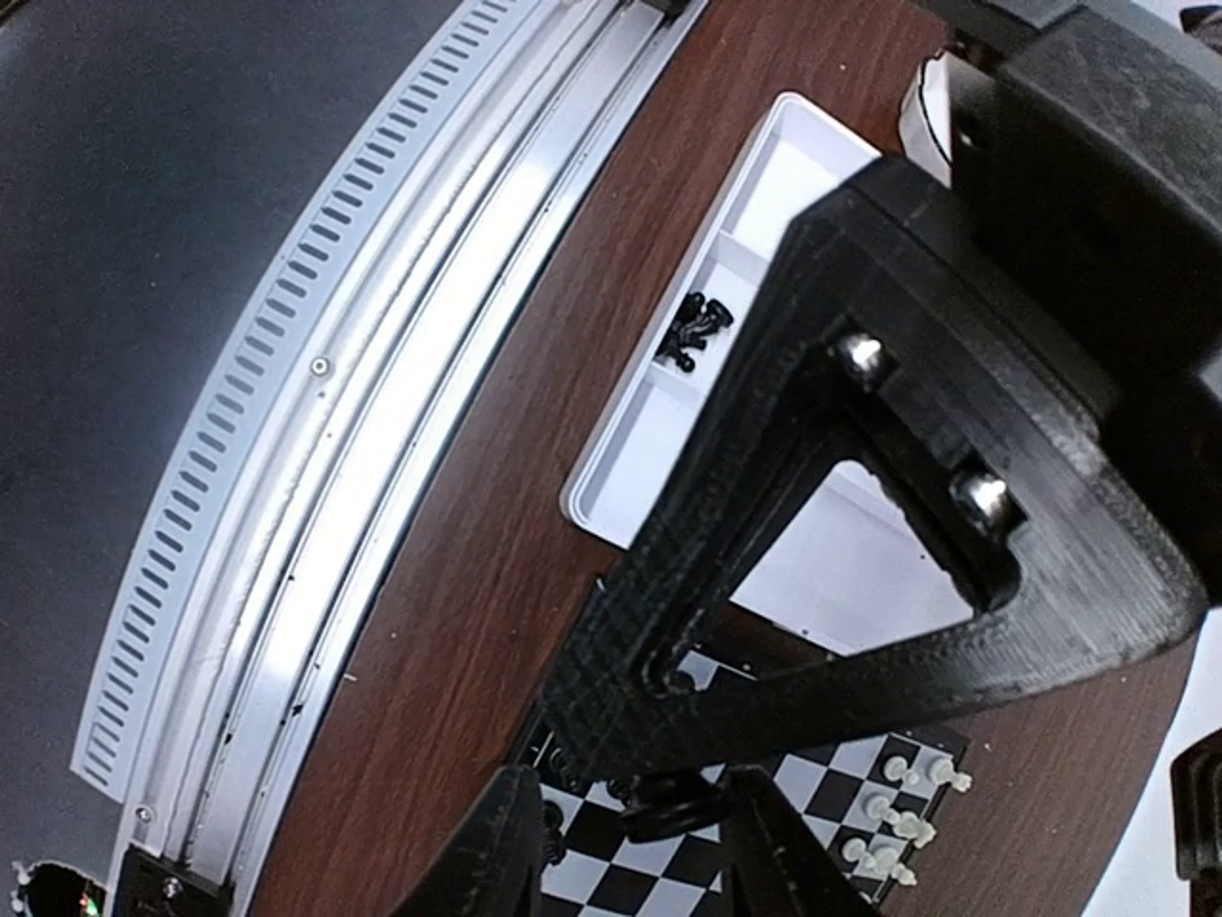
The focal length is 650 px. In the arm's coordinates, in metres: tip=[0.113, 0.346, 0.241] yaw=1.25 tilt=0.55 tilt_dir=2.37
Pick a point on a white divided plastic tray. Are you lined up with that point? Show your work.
White divided plastic tray: at (846, 581)
Where the gripper would land: (631, 801)
Gap right in the picture ≈ 0.187 m
Gap up in the picture ≈ -0.002 m
Picture right, in the arm's axes = (cos(yaw), sin(yaw)) = (cos(1.25), sin(1.25)) = (0.315, 0.949)
Picture up, in the arm's axes = (-sin(yaw), cos(yaw)) = (-0.949, 0.315)
Move = gap right · picture right + gap up · picture up = 0.187 · (0.315, 0.949) + (-0.002) · (-0.949, 0.315) = (0.061, 0.177) m
Goal = tip + move = (0.113, 0.346) + (0.061, 0.177) = (0.174, 0.523) m
Distance to move = √(0.061² + 0.177²) = 0.187 m
Lined up (within 0.02 m)? 0.187 ≥ 0.02, so no
